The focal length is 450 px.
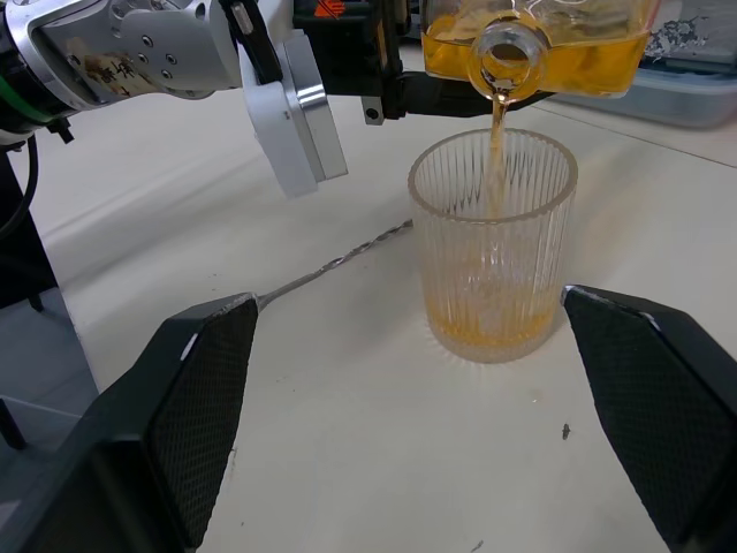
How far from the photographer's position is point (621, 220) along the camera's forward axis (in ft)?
0.923

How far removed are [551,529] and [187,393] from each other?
165mm

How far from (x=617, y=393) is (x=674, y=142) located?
0.320 meters

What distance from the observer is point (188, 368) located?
6.7 centimetres

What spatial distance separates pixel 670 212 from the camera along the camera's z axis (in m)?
0.278

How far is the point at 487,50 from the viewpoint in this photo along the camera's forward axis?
0.172 metres

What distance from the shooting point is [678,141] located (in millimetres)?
325

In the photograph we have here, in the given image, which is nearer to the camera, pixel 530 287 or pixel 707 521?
pixel 707 521

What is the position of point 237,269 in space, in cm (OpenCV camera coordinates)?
(-9.1, -0.1, 31.1)

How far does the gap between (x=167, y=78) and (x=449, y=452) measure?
0.226m

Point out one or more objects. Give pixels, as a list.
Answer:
- glass (492, 258)

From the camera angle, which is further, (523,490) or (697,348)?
(523,490)

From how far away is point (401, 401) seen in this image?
0.729ft

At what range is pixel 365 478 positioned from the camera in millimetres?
197

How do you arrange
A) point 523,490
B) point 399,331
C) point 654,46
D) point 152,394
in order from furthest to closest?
point 654,46 > point 399,331 > point 523,490 > point 152,394

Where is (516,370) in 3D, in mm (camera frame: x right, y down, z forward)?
(72, 49, 224)

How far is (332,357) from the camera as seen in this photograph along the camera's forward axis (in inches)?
9.73

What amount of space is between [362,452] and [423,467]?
0.028 metres
